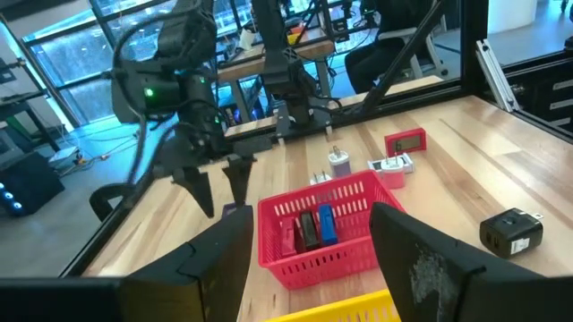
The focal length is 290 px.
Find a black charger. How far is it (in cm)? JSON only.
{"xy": [512, 231], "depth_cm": 26.8}
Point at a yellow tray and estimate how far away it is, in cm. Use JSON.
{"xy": [369, 308], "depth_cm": 22.4}
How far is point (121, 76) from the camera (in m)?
0.330
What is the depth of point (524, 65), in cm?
60.4
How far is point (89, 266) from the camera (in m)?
0.446
